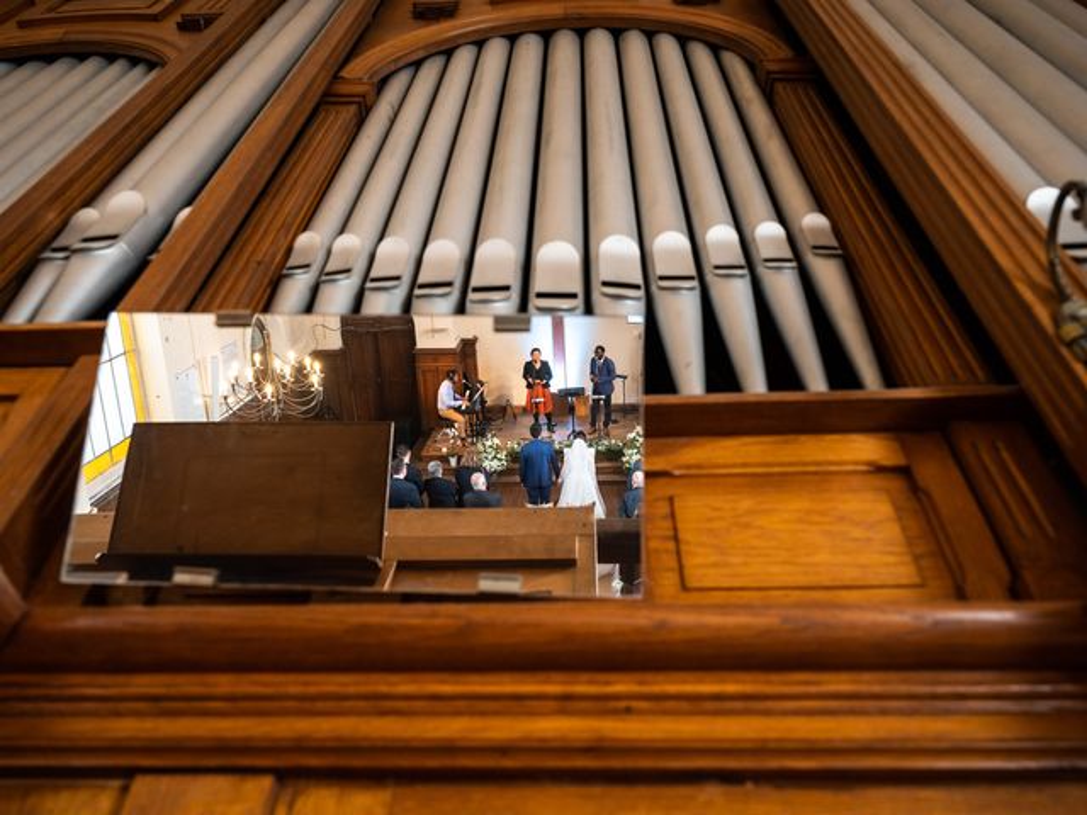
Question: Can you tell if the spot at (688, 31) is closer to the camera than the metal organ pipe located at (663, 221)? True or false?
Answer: False.

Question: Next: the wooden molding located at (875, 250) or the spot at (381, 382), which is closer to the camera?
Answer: Pretty sure it's the spot at (381, 382).

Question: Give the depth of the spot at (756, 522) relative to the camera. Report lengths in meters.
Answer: 1.721 m from the camera.

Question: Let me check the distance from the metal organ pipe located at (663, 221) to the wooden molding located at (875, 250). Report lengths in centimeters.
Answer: approx 49.8 cm

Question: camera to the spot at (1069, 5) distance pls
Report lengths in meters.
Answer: That's 2.849 m.

